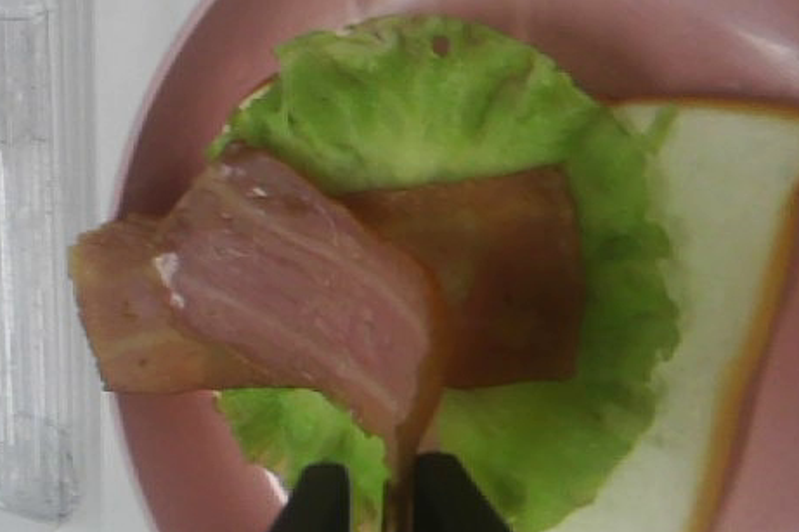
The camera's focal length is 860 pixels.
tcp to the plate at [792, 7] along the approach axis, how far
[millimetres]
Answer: About 65 mm.
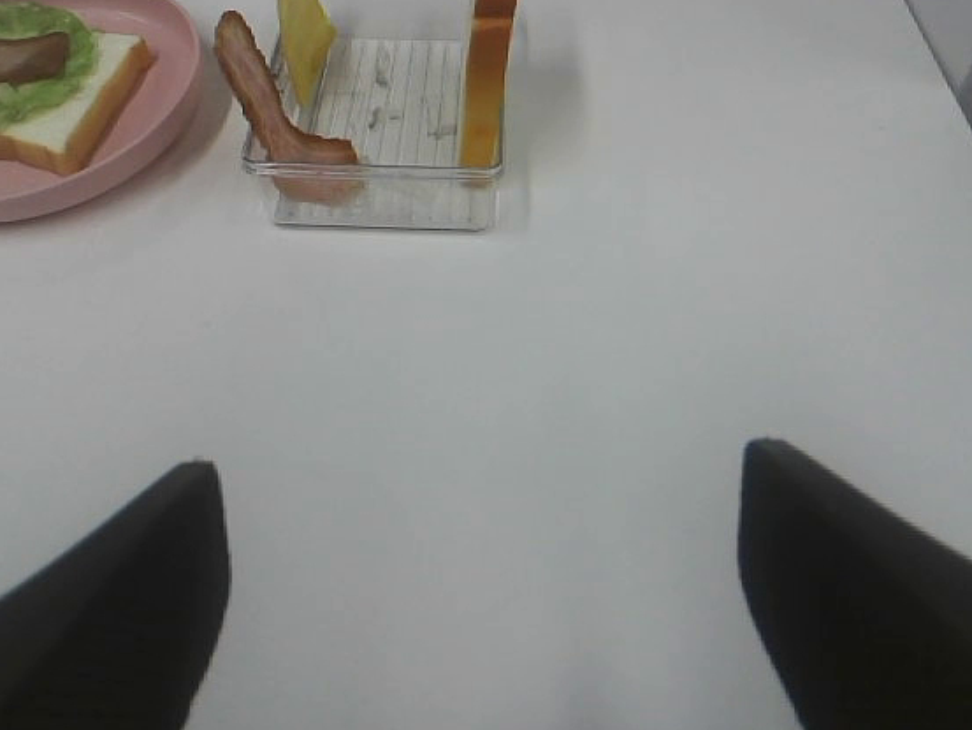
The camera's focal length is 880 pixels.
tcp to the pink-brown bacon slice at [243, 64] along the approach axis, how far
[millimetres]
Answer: About 352 mm.
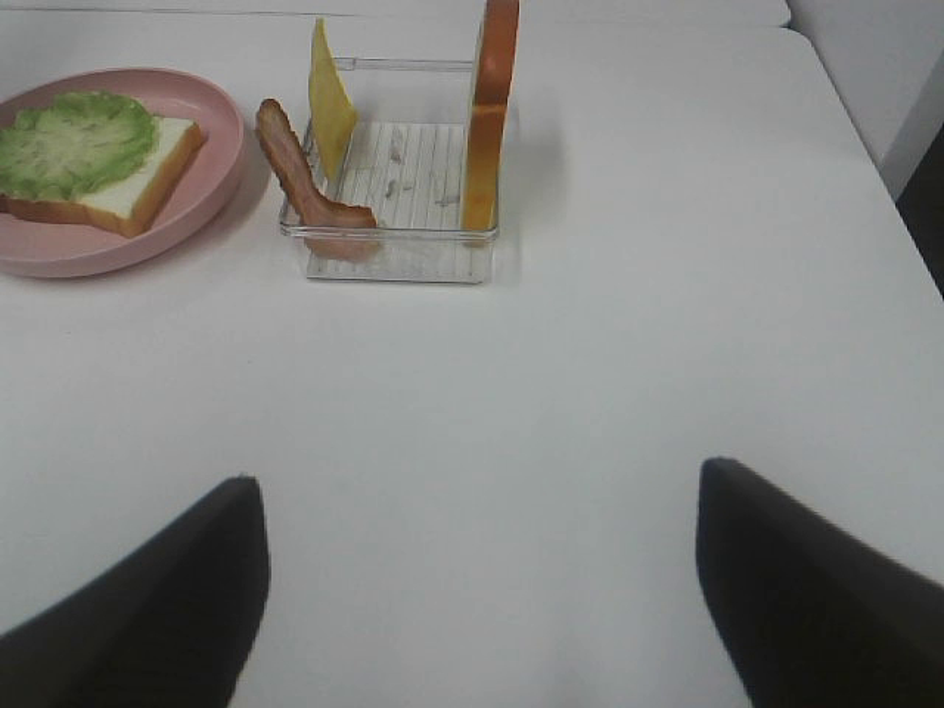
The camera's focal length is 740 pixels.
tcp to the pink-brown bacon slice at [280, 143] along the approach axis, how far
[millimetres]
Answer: About 350 mm.
